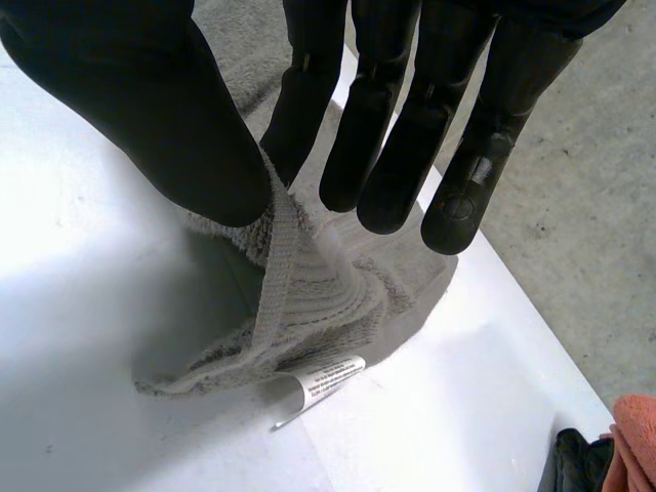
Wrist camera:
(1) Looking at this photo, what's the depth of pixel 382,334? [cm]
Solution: Roughly 28 centimetres.
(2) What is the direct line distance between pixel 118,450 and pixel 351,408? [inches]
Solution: Roughly 5 inches.
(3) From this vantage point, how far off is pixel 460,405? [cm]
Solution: Roughly 30 centimetres.
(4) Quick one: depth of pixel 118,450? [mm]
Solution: Roughly 135 millimetres.
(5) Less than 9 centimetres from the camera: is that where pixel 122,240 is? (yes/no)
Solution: No.
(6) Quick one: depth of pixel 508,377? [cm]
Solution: Roughly 39 centimetres.
